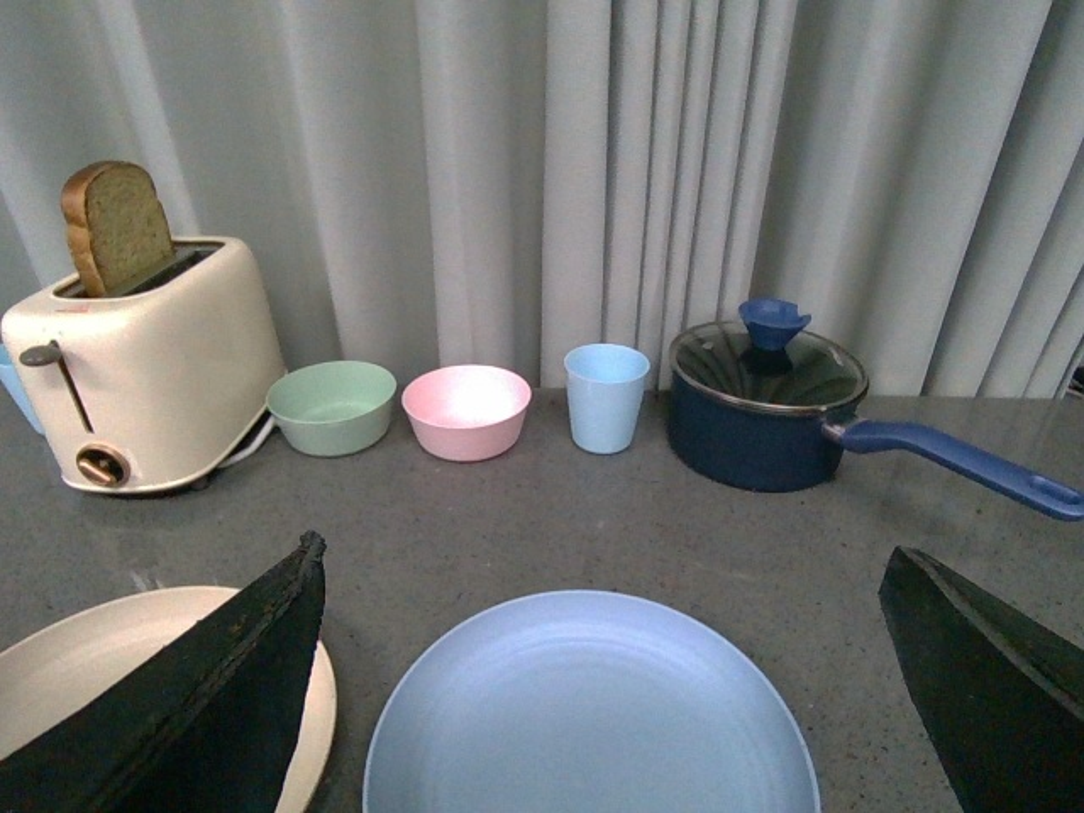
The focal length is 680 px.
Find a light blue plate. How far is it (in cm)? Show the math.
Pixel: (593, 713)
Endpoints: (388, 701), (785, 701)
Size in pixels = 785 - 388 = 397 px
Actual size ≈ 21.1 cm
Depth = focal length × actual size / size in pixels = 680 × 21.1 / 397 = 36.1 cm
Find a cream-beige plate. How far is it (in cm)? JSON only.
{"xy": [102, 663], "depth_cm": 39.3}
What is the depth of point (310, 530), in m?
0.511
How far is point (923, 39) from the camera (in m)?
0.544
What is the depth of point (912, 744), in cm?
36.9
